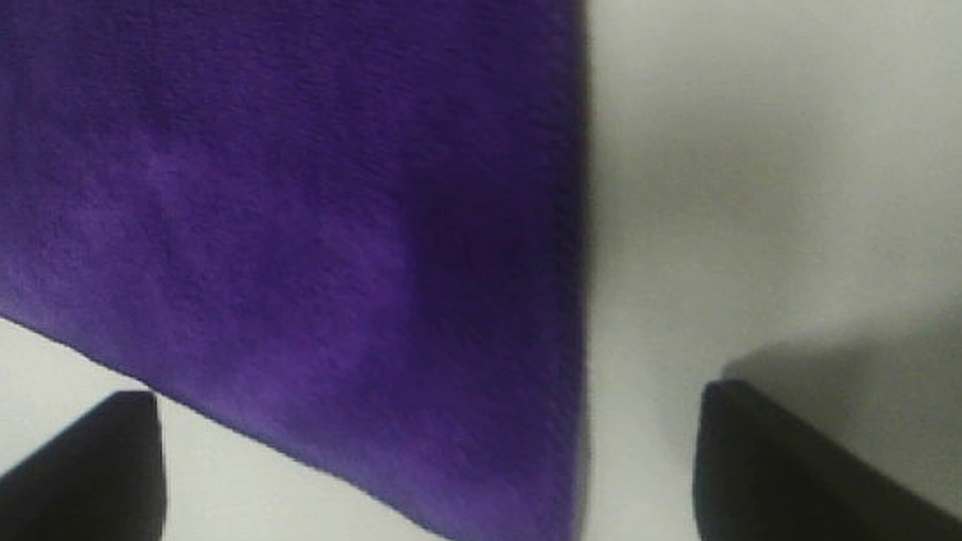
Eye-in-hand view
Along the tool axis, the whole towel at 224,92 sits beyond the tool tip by 2 in.
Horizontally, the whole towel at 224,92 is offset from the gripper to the left.
